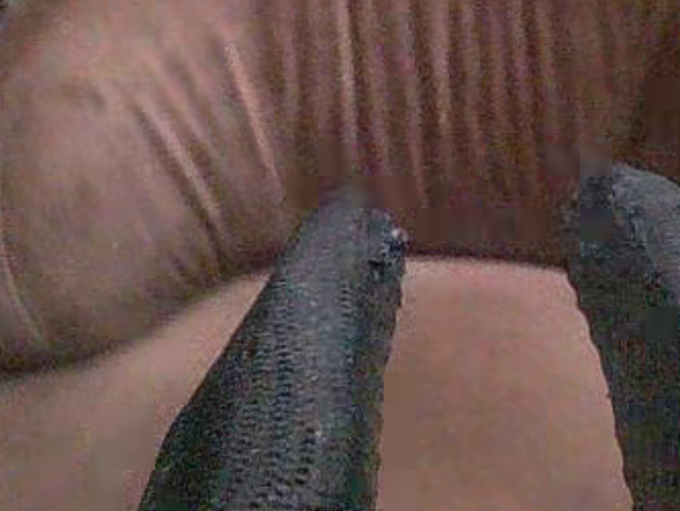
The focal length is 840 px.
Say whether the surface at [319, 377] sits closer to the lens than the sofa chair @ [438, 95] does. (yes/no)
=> Yes.
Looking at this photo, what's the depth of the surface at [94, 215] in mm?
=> 745
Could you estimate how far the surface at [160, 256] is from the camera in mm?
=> 798
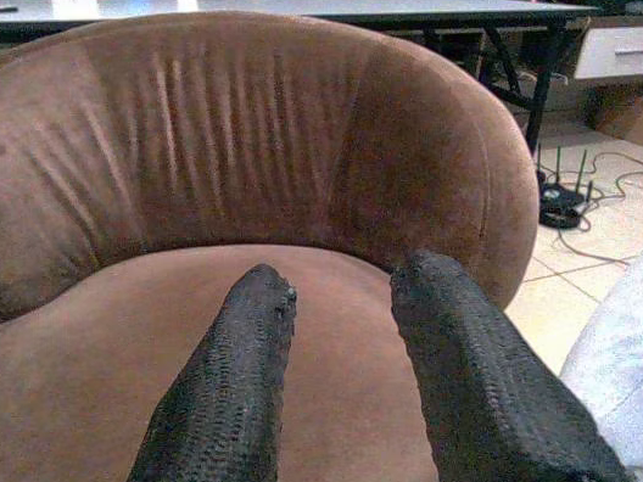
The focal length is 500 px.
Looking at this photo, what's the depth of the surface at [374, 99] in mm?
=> 791
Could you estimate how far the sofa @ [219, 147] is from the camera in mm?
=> 828
